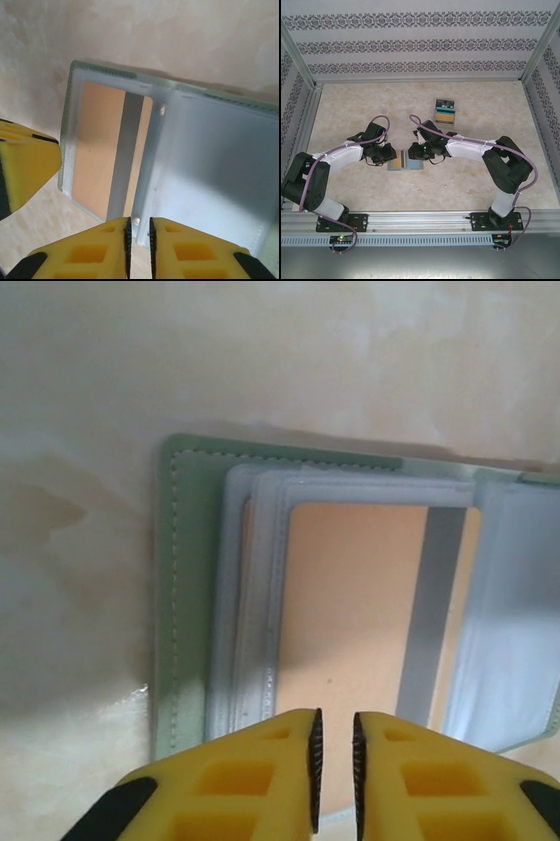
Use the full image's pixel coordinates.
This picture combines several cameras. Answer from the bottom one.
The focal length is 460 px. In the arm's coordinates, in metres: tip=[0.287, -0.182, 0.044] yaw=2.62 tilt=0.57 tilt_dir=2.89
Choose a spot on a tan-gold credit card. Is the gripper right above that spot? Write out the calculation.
Tan-gold credit card: at (343, 608)
Where the gripper would land: (292, 683)
Offset right in the image ≈ 0.014 m
Offset up in the image ≈ 0.017 m
Image right, in the arm's axes = (cos(yaw), sin(yaw)) = (cos(2.62), sin(2.62)) = (-0.867, 0.498)
Image up, in the arm's axes = (-sin(yaw), cos(yaw)) = (-0.498, -0.867)
Move = offset right × image right + offset up × image up = 0.014 × (-0.867, 0.498) + 0.017 × (-0.498, -0.867) = (-0.021, -0.008) m
Target = tip + move = (0.287, -0.182) + (-0.021, -0.008) = (0.266, -0.190) m
Length of the move = √((-0.021)² + (-0.008)²) = 0.022 m
Lined up (within 0.02 m)? 0.022 ≥ 0.02, so no
